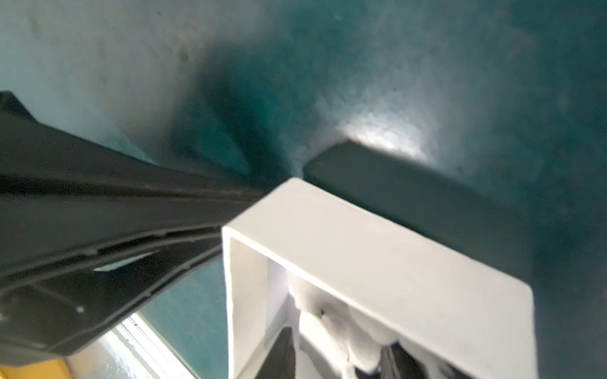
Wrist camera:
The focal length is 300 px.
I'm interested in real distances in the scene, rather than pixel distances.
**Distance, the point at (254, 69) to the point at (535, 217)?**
roughly 8.8 centimetres

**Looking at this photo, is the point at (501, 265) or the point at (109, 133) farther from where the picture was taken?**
the point at (109, 133)

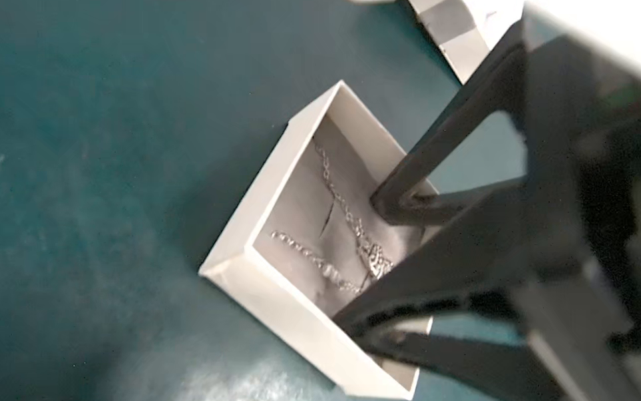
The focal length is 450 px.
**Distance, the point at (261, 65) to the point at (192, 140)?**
roughly 4.5 centimetres

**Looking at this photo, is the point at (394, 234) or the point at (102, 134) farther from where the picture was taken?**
the point at (394, 234)

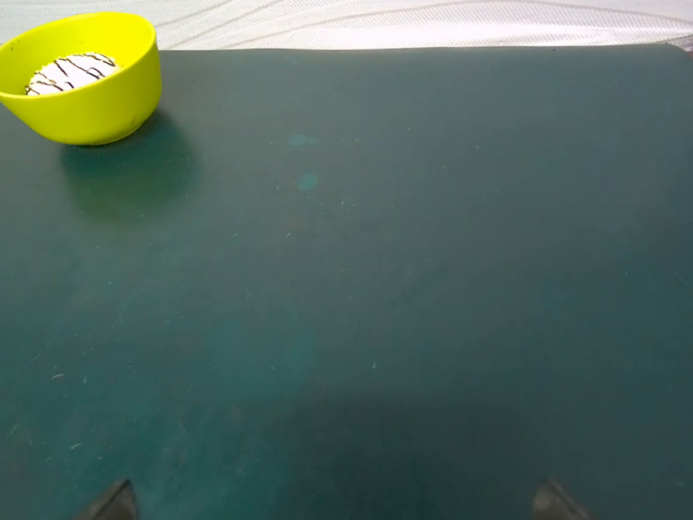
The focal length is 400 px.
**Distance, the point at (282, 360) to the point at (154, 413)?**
roughly 6.0 centimetres

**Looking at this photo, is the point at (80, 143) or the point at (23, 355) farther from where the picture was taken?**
the point at (80, 143)

